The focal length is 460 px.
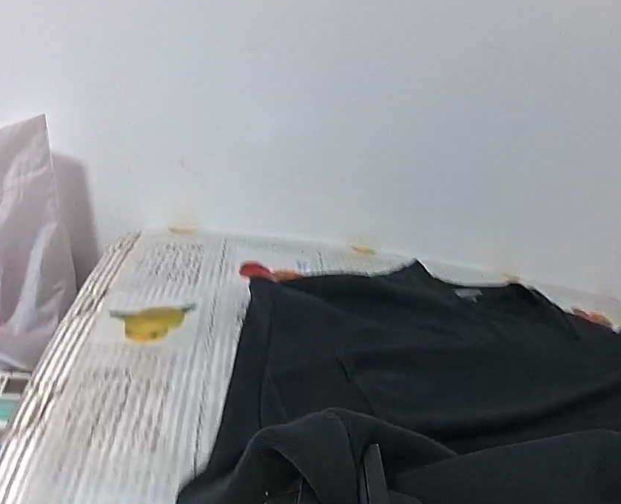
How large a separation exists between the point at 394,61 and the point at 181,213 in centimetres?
34.1

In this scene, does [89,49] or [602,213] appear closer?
[89,49]

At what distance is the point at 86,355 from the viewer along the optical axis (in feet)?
1.136

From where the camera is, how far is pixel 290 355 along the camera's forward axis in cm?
37.4

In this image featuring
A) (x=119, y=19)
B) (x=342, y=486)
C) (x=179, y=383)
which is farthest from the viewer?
(x=119, y=19)

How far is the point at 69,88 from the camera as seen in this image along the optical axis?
514mm

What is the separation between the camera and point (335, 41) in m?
0.531

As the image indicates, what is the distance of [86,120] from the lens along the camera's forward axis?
0.534 meters

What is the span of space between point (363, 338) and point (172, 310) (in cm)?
18.5

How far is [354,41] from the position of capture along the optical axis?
53.2 cm

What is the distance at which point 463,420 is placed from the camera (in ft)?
1.051

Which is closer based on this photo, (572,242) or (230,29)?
(230,29)

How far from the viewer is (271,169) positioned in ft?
1.932

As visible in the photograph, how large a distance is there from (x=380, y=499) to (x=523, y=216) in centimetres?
65.2

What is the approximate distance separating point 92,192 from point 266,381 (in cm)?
40.1

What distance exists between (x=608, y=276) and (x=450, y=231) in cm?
34.7

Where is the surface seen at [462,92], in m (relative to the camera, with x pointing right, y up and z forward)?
(0.199, 0.224, 0.567)

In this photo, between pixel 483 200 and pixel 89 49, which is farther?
pixel 483 200

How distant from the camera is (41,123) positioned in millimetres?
469

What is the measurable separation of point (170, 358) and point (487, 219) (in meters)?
0.493

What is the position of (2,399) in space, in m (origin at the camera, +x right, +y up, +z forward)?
(-0.387, -0.160, 0.448)

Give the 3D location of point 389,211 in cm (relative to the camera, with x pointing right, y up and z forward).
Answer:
(10.9, 5.8, 62.6)

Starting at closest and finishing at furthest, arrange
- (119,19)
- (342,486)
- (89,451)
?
(342,486) → (89,451) → (119,19)
